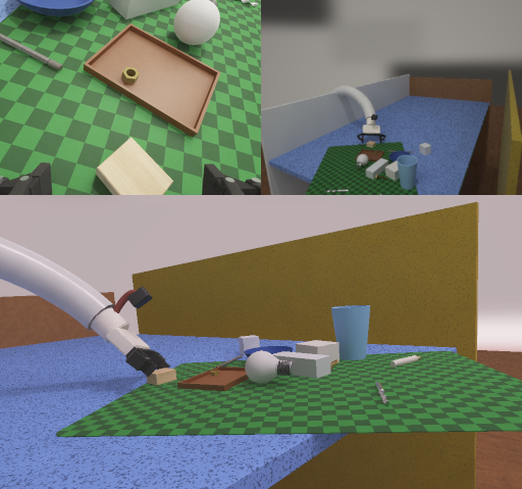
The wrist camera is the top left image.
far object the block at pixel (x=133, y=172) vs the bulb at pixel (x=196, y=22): The bulb.
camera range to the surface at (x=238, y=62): 261 mm.
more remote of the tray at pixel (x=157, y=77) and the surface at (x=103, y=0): The surface at (x=103, y=0).
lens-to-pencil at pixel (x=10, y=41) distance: 189 mm.
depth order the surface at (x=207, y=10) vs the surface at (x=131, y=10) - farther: The surface at (x=131, y=10).
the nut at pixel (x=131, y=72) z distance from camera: 200 mm.
